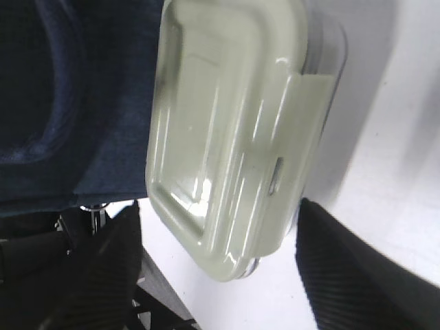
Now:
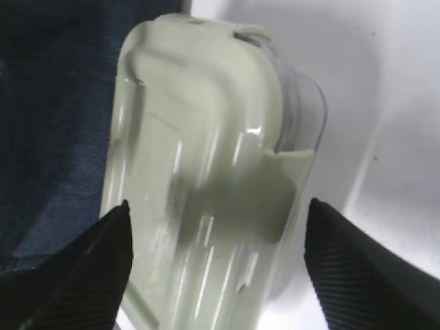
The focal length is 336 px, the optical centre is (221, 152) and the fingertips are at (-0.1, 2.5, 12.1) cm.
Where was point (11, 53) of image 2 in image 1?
[70, 12]
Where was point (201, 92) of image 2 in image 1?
[238, 28]
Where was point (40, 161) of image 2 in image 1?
[95, 109]
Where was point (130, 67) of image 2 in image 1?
[172, 14]
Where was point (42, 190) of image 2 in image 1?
[96, 136]
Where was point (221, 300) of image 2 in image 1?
[255, 205]
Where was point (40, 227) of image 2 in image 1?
[95, 169]
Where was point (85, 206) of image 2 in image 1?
[133, 151]
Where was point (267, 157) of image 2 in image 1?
[293, 78]
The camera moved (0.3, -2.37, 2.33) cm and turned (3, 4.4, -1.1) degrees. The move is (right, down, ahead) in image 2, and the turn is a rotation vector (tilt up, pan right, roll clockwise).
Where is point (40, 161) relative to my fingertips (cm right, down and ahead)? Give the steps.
Same point in image 1: (95, 109)
Lens distortion: small
With the camera's turn undone = (95, 109) rotated by (-3, -4.4, 1.1) degrees = (66, 123)
Disparity in y = 123 − 161 = -38 px
Pixels from centre = 123 − 152 = -29 px
Depth = (focal length × move down − pixels from centre × move ahead) ÷ disparity = (336 × (-2.37) − (-29) × 2.33) ÷ (-38) = (-796.32 − (-67.57)) ÷ (-38) = -728.75 ÷ (-38) = 19.2 cm
Right of the camera = (x − centre x) × depth ÷ focal length = (40 − 221) × 19.2 ÷ 336 = -10.3 cm
Down from the camera = (y − centre y) × depth ÷ focal length = (161 − 152) × 19.2 ÷ 336 = 0.5 cm
From the fingertips = (right, down, depth) − fingertips = (-10.3, 0.5, 19.2) − (-0.1, 2.5, 12.1) = (-10.2, -2.0, 7.1) cm
Would the fingertips close on that exact spot? no
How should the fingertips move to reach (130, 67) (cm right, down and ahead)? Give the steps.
Same point in image 1: (172, 14)
Lens distortion: small
With the camera's turn undone = (172, 14) rotated by (-3, -4.4, 1.1) degrees = (149, 31)
Disparity in y = 31 − 67 = -36 px
Pixels from centre = 31 − 152 = -121 px
Depth = (focal length × move down − pixels from centre × move ahead) ÷ disparity = (336 × (-2.37) − (-121) × 2.33) ÷ (-36) = (-796.32 − (-281.93)) ÷ (-36) = -514.39 ÷ (-36) = 14.3 cm
Right of the camera = (x − centre x) × depth ÷ focal length = (130 − 221) × 14.3 ÷ 336 = -3.9 cm
Down from the camera = (y − centre y) × depth ÷ focal length = (67 − 152) × 14.3 ÷ 336 = -3.6 cm
From the fingertips = (right, down, depth) − fingertips = (-3.9, -3.6, 14.3) − (-0.1, 2.5, 12.1) = (-3.8, -6.1, 2.2) cm
Would the fingertips close on that exact spot? no
